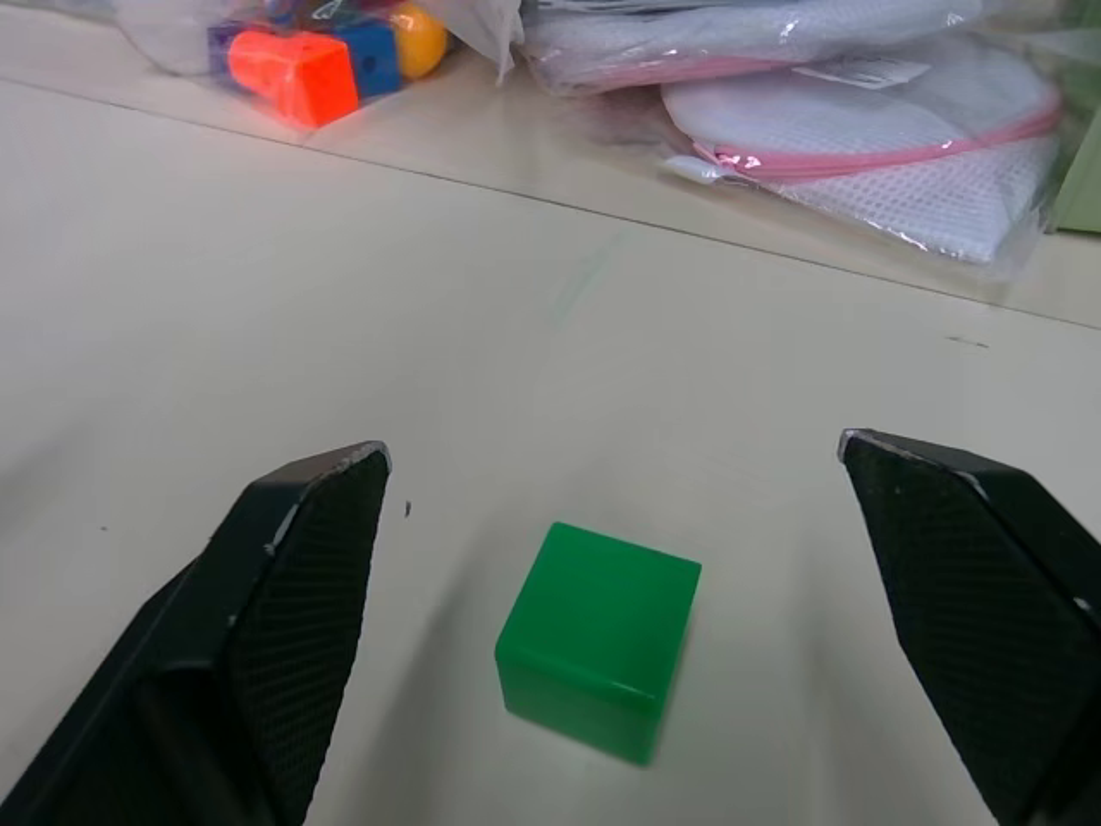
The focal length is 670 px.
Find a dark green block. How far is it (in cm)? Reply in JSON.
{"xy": [599, 639], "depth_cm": 10.9}
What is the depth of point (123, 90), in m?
0.369
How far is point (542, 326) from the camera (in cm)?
21.4
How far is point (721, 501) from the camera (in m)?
0.154
